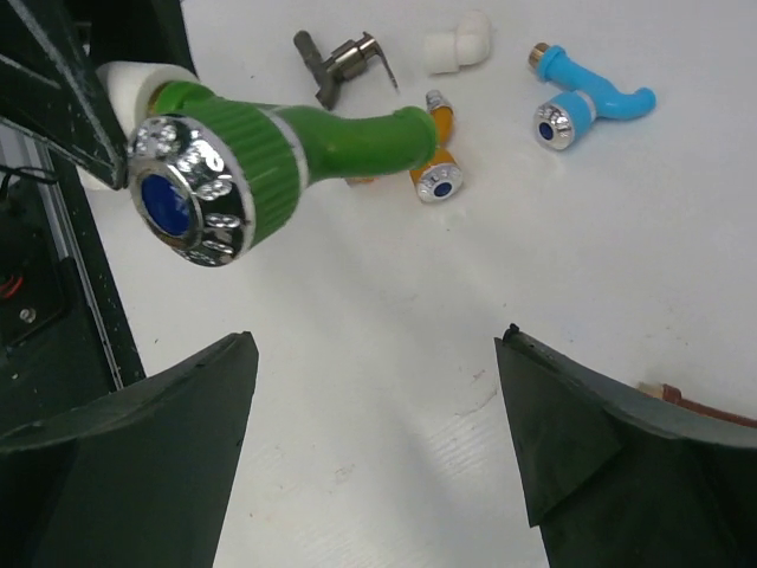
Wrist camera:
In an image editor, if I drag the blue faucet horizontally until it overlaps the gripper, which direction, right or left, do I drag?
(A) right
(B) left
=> B
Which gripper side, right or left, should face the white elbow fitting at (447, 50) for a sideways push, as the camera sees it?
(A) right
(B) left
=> A
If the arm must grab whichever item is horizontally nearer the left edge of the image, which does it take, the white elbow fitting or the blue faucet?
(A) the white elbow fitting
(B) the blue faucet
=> A
